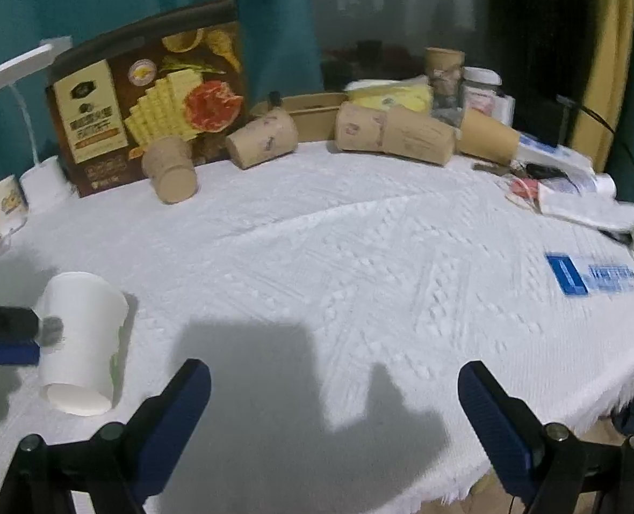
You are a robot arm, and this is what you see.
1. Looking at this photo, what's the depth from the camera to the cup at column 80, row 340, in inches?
6.6
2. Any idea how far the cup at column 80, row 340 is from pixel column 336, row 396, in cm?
16.8
